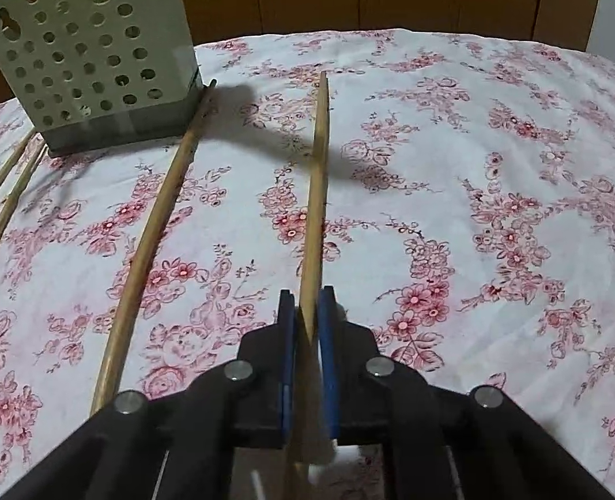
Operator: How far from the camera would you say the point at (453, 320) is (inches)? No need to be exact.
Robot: About 5 inches.
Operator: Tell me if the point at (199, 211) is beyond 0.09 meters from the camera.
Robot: Yep.
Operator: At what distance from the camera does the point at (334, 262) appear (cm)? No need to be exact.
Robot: About 15 centimeters.
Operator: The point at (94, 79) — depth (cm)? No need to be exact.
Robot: About 17 centimeters.
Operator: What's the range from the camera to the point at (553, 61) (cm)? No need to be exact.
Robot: About 26 centimeters.
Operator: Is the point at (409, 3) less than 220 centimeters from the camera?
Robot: Yep.
